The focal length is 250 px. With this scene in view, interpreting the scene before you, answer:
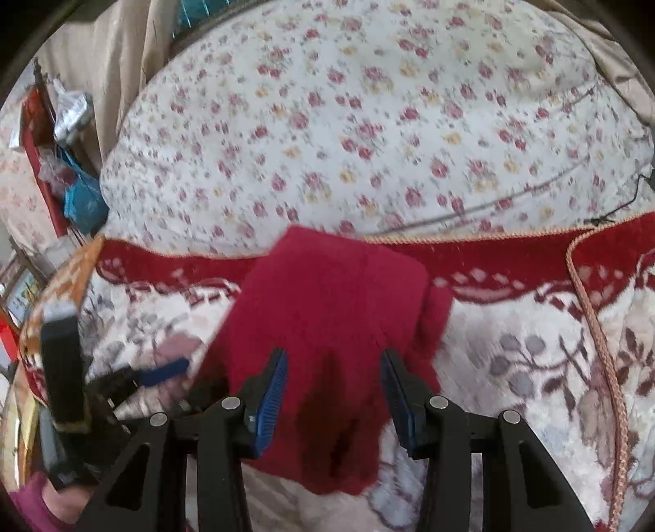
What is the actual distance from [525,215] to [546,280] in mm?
113

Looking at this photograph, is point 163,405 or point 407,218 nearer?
point 163,405

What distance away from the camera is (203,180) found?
0.446 metres

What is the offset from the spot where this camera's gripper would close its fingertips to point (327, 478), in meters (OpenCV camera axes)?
(-0.003, 0.091, 0.008)

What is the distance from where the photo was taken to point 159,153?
1.523 feet

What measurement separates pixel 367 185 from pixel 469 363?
0.928 feet

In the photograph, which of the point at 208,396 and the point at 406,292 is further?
the point at 406,292

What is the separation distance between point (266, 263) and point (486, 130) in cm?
38.8

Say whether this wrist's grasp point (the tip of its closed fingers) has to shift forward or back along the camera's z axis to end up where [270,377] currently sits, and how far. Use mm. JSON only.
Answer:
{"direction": "back", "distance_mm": 38}

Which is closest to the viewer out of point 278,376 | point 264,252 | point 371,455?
point 278,376

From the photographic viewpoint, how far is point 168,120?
411mm

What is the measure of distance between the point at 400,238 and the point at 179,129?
1.790ft

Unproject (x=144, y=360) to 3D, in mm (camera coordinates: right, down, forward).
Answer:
(-269, 102, 285)

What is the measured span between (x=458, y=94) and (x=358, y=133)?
19.1 cm

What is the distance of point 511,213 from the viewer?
0.300 meters

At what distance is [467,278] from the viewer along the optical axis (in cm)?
28.7

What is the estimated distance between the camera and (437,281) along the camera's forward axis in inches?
11.47

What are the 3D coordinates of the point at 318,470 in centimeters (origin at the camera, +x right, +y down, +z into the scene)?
(-0.8, 12.1, 13.8)

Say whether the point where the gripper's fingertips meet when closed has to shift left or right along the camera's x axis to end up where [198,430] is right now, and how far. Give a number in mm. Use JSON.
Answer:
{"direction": "left", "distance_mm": 44}

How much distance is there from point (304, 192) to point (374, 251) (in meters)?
0.196

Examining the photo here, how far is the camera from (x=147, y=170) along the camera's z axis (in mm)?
495

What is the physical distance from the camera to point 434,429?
66 millimetres

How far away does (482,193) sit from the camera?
0.997 ft

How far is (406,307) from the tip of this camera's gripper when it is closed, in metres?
0.104

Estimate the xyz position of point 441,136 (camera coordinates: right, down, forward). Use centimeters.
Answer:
(17.1, -23.6, 30.6)

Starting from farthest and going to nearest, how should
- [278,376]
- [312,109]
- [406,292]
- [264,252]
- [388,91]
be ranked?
1. [264,252]
2. [312,109]
3. [388,91]
4. [406,292]
5. [278,376]

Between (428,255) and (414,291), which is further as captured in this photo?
(428,255)
